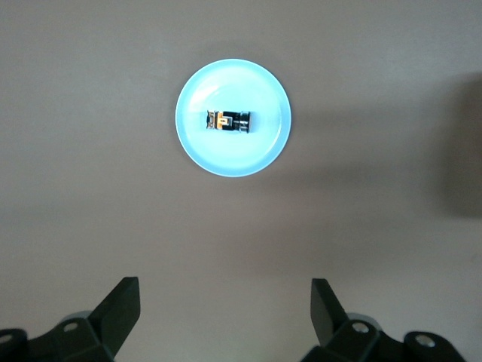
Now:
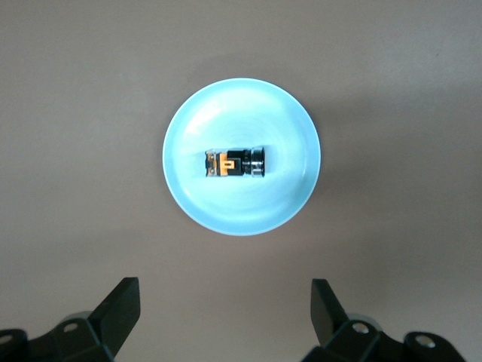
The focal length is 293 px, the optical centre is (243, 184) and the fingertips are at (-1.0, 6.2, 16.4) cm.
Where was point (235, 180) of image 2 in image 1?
[227, 134]
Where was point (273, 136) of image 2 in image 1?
[258, 105]
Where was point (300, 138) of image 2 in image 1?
[277, 108]
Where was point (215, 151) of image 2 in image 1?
[215, 110]
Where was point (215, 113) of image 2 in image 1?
[217, 84]
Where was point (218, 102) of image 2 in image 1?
[220, 76]
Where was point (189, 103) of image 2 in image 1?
[198, 74]
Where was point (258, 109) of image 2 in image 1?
[249, 84]
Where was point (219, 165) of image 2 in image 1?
[216, 121]
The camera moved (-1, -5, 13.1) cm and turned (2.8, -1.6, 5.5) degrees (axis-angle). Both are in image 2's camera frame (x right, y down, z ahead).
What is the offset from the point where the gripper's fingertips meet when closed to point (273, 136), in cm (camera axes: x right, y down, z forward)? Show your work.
Match in image 1: (258, 105)
Lens distortion: small
With the camera's turn undone = (258, 105) rotated by (-2.8, 1.6, -5.5) degrees = (259, 119)
Disparity in y = 119 − 136 = -17 px
Pixels from centre = 119 − 184 = -65 px
Depth = (focal length × move down − pixels from centre × move ahead) ÷ disparity = (293 × (-5) − (-65) × 13.1) ÷ (-17) = (-1465 − (-851.5)) ÷ (-17) = -613.5 ÷ (-17) = 36.1 cm
Right of the camera = (x − centre x) × depth ÷ focal length = (273 − 243) × 36.1 ÷ 293 = 3.7 cm
Down from the camera = (y − centre y) × depth ÷ focal length = (136 − 184) × 36.1 ÷ 293 = -5.9 cm
From the fingertips = (right, down, depth) − fingertips = (3.7, -5.9, 36.1) − (-1.0, 6.2, 16.4) = (4.7, -12.1, 19.7) cm
Would closing now pinch that exact spot? no
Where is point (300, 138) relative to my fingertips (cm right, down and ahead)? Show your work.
Match in image 1: (277, 108)
Lens distortion: small
With the camera's turn undone = (277, 108) rotated by (-2.8, 1.6, -5.5) degrees = (278, 120)
Disparity in x = 278 − 300 = -22 px
Pixels from centre = 278 − 243 = 35 px
Depth = (focal length × move right − pixels from centre × move ahead) ÷ disparity = (293 × (-1) − 35 × 13.1) ÷ (-22) = (-293 − 458.5) ÷ (-22) = -751.5 ÷ (-22) = 34.2 cm
Right of the camera = (x − centre x) × depth ÷ focal length = (300 − 243) × 34.2 ÷ 293 = 6.7 cm
Down from the camera = (y − centre y) × depth ÷ focal length = (138 − 184) × 34.2 ÷ 293 = -5.4 cm
From the fingertips = (right, down, depth) − fingertips = (6.7, -5.4, 34.2) − (-1.0, 6.2, 16.4) = (7.7, -11.6, 17.8) cm
Would closing now pinch that exact spot? no
